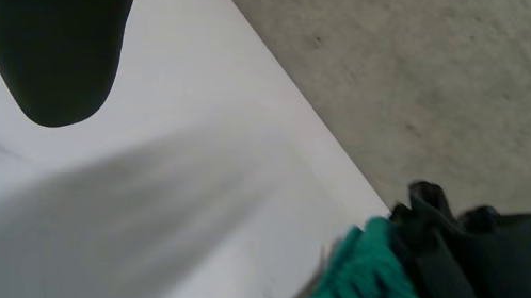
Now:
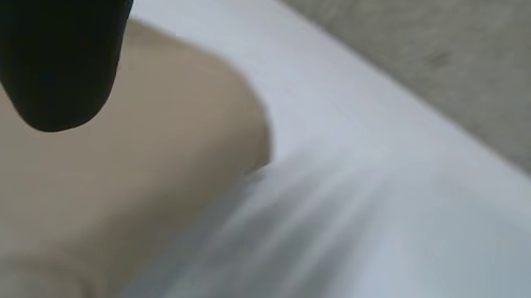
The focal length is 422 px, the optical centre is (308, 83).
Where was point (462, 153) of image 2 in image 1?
[305, 127]
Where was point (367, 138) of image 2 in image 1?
[218, 77]
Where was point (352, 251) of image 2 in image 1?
[157, 152]
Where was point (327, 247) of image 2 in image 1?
[133, 139]
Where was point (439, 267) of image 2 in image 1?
[240, 196]
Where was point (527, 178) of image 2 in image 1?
[355, 168]
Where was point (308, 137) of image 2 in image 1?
[157, 50]
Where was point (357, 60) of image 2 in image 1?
[241, 18]
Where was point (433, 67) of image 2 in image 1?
[307, 47]
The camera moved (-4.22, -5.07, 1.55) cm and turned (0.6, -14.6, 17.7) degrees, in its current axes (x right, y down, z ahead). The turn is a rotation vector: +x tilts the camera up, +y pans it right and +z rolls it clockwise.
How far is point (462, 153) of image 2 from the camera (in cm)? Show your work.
Same point in image 1: (305, 127)
Lens distortion: small
With the camera's turn undone = (305, 127) rotated by (-0.6, 14.6, -17.7) degrees = (428, 115)
Parallax in y = 115 - 153 = -38 px
Pixels from centre = 115 - 83 = 32 px
Depth = (focal length * move down - pixels from centre * move ahead) / parallax = (422 * (-5.07) - 32 * 1.55) / (-38) = (-2139.54 - 49.6) / (-38) = -2189.14 / (-38) = 57.6 cm
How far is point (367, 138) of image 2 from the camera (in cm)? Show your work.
Same point in image 1: (218, 77)
Lens distortion: small
With the camera's turn undone = (218, 77) rotated by (-0.6, 14.6, -17.7) degrees = (328, 92)
Parallax in y = 92 - 138 = -46 px
Pixels from centre = 92 - 83 = 9 px
Depth = (focal length * move down - pixels from centre * move ahead) / parallax = (422 * (-5.07) - 9 * 1.55) / (-46) = (-2139.54 - 13.95) / (-46) = -2153.49 / (-46) = 46.8 cm
